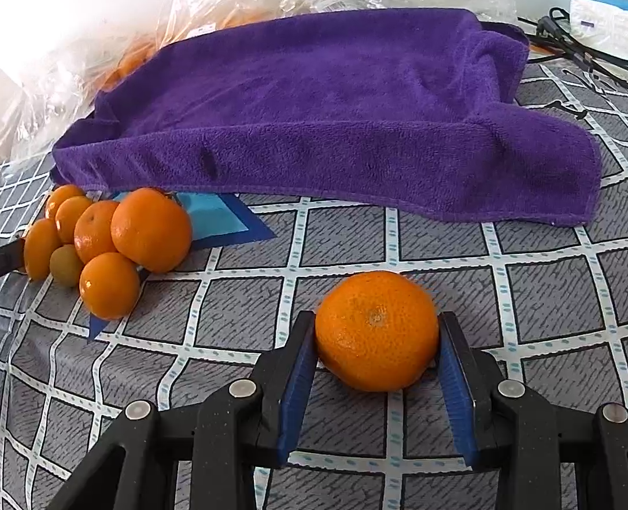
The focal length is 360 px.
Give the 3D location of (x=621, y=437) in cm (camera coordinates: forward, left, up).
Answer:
(4.7, -6.2, -4.1)

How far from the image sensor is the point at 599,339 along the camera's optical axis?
3.77 inches

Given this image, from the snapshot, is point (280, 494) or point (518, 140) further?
point (518, 140)

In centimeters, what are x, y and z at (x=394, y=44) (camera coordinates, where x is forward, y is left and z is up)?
(26.5, -6.4, 18.3)

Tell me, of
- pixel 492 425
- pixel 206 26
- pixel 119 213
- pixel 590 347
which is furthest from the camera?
pixel 206 26

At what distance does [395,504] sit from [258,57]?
359 mm

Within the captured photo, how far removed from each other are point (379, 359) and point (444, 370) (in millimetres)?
19

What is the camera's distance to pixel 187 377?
13.0cm

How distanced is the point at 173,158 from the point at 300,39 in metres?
0.196

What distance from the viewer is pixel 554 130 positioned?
118 mm

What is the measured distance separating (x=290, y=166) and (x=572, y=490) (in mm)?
176

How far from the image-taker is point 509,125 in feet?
0.405

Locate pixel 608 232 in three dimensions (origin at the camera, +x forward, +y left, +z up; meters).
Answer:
(0.116, -0.127, 0.008)

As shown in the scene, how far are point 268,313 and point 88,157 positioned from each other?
0.184m

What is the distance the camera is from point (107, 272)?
5.77 inches

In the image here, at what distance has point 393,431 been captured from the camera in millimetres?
102

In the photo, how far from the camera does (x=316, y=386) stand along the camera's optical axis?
118mm

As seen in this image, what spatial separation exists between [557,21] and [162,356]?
514 mm

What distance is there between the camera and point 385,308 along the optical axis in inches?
3.98

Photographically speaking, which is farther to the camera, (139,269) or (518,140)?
(139,269)

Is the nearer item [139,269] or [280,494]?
[280,494]

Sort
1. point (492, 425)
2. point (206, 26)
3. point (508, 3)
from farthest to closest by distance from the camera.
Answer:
point (206, 26) → point (508, 3) → point (492, 425)

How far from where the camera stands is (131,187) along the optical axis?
0.218 m
